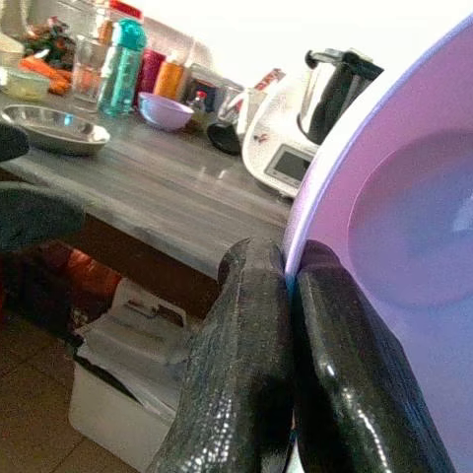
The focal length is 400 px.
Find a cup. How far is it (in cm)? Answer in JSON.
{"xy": [91, 53], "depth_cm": 80.3}
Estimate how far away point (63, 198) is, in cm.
15.7
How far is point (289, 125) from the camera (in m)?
0.832
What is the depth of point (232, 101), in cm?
103.5
